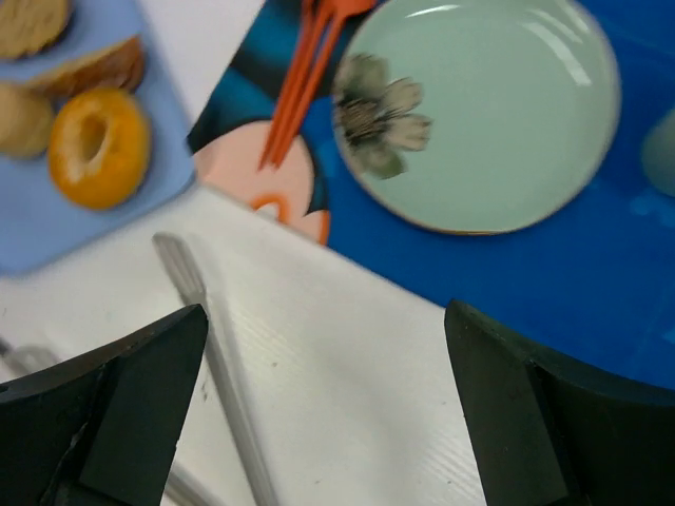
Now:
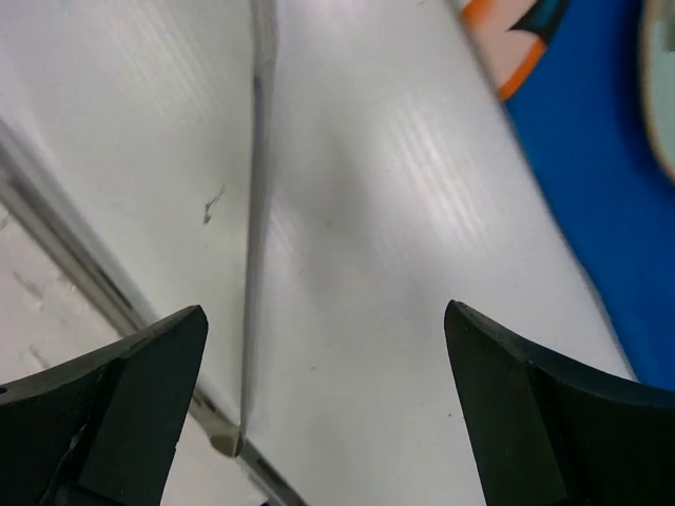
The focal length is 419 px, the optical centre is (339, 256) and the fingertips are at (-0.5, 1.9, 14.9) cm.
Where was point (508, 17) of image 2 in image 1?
[301, 210]
